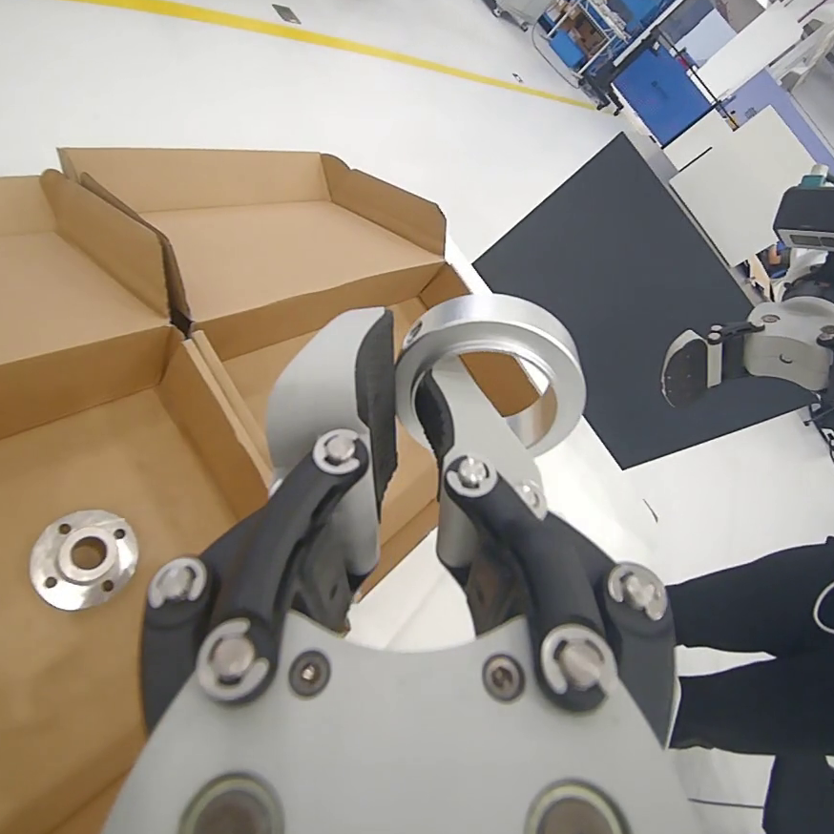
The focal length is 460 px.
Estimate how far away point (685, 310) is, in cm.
105.1
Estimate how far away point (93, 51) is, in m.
1.403
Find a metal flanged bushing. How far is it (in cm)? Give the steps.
Position in the image: (83, 558)
Endpoints: (50, 526), (116, 592)
Span in the image = sqrt((116 - 50)^2 + (592 - 526)^2) = 93 px
True span ≈ 5.5 cm
Depth = focal length * true span / span in the image = 460 * 5.5 / 93 = 27.2 cm
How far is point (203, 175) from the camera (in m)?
0.492
